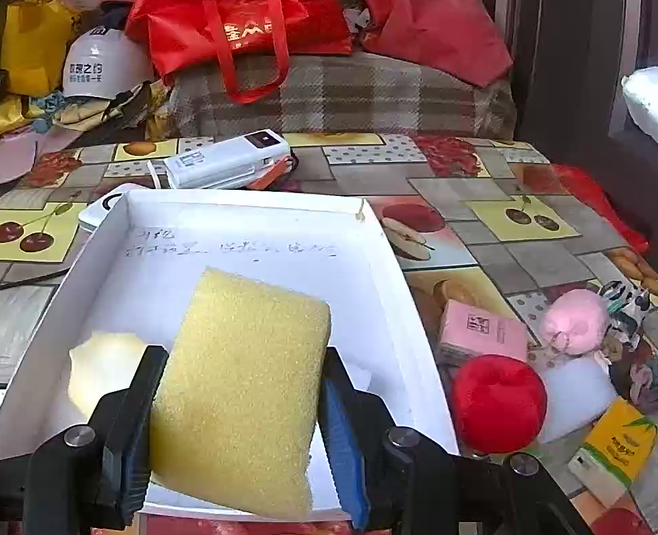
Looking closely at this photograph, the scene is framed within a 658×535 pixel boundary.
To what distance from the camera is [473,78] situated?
0.747 metres

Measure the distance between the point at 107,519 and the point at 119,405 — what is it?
29mm

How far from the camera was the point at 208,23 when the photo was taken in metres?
0.623

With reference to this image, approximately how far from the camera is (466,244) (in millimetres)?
453

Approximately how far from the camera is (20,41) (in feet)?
1.886

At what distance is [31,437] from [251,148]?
15.61 inches

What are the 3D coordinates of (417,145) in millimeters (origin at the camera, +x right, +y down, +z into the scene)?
(149, -193, 646)

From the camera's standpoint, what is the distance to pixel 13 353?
9.38 inches

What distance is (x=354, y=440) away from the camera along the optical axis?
0.080 metres

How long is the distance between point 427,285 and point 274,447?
1.035 feet

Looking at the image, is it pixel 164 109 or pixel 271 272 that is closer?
pixel 271 272

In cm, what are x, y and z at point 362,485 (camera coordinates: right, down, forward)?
(0.8, 4.1, 7.1)

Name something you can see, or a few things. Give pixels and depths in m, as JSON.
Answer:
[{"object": "tablecloth", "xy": [503, 215], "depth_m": 0.524}, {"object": "yellow sponge", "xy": [240, 393], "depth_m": 0.092}, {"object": "white tray", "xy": [407, 304], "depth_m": 0.297}, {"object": "red plush apple", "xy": [499, 404], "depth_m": 0.220}, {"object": "pink pompom", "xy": [578, 323], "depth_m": 0.301}]

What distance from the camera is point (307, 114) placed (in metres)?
0.774

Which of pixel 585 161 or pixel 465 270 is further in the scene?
pixel 585 161

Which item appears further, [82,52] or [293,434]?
[82,52]

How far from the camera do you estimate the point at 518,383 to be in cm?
23.6

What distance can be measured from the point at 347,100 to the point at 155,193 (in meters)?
0.509
